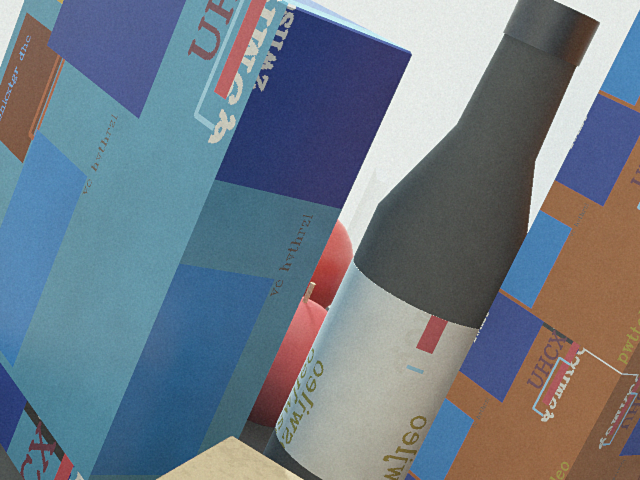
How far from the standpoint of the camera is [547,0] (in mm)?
385

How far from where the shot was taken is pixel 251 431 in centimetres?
52.4

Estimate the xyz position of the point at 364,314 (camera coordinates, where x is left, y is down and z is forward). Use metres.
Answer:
(-0.016, 0.027, 0.404)

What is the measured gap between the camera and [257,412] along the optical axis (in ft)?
1.68

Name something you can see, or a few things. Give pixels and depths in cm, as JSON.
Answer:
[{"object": "bottle", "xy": [431, 266], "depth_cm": 39.2}]

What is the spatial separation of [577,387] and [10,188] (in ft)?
0.76

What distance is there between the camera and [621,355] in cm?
36.1

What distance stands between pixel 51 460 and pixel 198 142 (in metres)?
0.13

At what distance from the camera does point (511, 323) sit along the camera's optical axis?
0.39m

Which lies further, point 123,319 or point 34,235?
point 34,235

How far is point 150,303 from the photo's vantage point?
363 mm

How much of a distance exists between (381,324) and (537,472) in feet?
0.24

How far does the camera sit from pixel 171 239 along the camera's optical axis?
359 mm

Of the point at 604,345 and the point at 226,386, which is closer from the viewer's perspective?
the point at 604,345

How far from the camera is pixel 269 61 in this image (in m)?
0.34

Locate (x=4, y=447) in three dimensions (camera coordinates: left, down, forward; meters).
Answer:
(0.118, 0.078, 0.417)

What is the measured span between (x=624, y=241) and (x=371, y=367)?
0.330 ft

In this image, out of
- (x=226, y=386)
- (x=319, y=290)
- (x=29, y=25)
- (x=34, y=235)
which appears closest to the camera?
(x=226, y=386)
